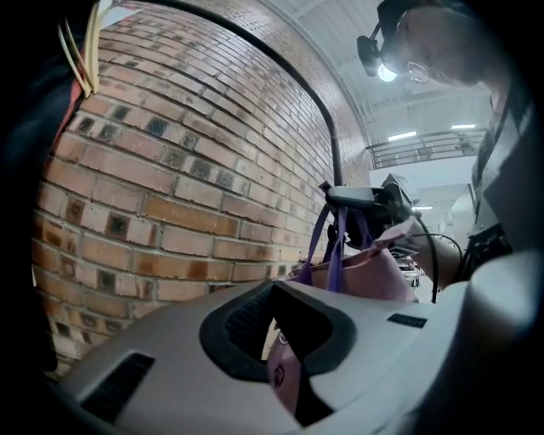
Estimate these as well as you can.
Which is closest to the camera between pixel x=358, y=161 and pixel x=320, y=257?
pixel x=320, y=257

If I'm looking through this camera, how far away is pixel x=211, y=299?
7.4 centimetres

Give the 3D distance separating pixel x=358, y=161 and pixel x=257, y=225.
221.5 centimetres

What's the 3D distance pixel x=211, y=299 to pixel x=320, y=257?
70.8 centimetres

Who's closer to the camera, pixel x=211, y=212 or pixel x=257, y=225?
pixel x=211, y=212

